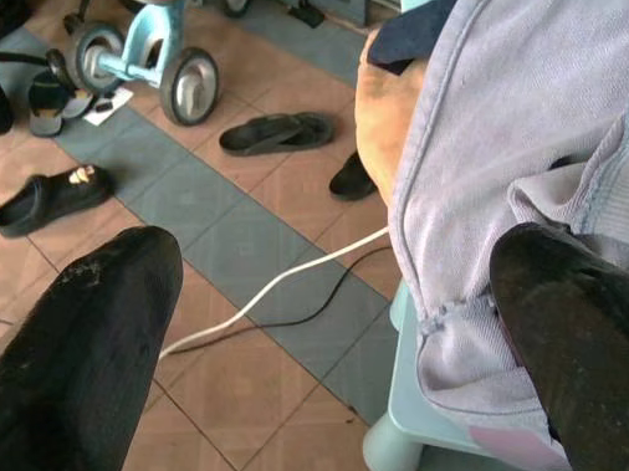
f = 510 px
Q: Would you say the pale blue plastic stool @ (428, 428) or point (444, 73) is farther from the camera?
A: the pale blue plastic stool @ (428, 428)
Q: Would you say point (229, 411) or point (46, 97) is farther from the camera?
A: point (46, 97)
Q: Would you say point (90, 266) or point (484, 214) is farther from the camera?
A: point (484, 214)
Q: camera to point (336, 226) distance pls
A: 97.2 cm
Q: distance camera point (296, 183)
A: 102.3 cm
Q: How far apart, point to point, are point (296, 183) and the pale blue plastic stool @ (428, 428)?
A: 59.7 cm
